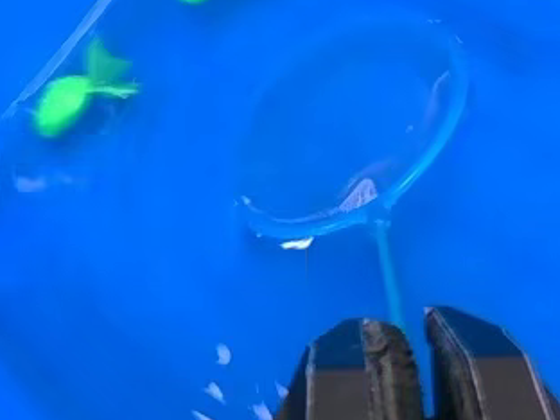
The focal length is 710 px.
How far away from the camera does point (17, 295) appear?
0.212 meters

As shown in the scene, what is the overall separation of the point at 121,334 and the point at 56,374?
0.064 feet

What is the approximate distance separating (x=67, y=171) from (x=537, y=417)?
0.193 meters

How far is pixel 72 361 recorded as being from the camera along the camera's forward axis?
0.189 meters

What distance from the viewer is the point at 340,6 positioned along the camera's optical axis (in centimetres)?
19.9

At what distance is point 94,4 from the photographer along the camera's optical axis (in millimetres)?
240

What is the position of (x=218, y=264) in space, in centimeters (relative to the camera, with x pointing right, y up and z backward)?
(-1.5, -1.4, -18.0)

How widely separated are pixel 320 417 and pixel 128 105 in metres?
0.179

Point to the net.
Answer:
(349, 153)

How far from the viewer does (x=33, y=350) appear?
19.5 centimetres

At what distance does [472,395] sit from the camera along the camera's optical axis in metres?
0.065

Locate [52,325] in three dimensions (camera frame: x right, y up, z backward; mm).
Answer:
(-62, -32, -199)

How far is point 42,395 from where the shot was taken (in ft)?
0.601

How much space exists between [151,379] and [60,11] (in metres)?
0.126

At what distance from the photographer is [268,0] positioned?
21.9cm
